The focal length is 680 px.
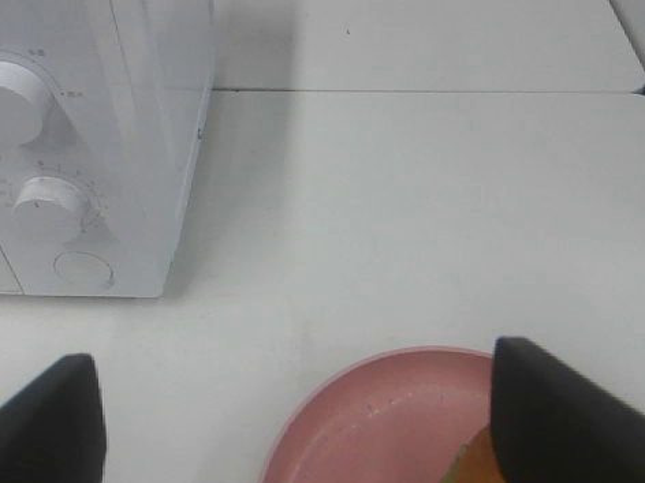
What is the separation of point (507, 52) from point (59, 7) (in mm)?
485

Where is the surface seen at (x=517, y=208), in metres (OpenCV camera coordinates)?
(0.146, -0.026, 0.525)

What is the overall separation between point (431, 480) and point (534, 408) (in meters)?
0.287

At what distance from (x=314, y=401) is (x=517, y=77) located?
1.288ft

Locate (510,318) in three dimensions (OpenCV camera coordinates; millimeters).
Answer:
(122, 50, 457)

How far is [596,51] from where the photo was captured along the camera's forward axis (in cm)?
66.5

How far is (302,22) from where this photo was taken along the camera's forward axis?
667 millimetres

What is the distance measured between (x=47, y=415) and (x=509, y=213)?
1.503 ft

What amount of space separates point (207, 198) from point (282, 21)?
9.83 inches

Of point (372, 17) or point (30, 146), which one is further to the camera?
point (372, 17)

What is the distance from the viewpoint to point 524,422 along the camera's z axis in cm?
10.8

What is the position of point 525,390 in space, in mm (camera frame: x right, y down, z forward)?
(31, 23, 110)

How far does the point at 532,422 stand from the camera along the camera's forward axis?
0.346 ft

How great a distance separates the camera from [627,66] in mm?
653

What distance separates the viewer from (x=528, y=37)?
2.211ft

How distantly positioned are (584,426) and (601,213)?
46.7cm

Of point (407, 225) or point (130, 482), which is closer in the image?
point (130, 482)

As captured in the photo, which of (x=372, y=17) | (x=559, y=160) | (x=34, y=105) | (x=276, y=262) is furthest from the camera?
(x=372, y=17)

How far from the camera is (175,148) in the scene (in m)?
0.433

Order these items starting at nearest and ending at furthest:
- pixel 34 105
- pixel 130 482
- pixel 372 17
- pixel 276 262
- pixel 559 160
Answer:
pixel 34 105
pixel 130 482
pixel 276 262
pixel 559 160
pixel 372 17

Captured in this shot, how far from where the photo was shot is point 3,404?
89mm

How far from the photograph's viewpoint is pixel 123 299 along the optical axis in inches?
17.40

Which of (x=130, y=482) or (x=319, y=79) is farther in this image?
(x=319, y=79)
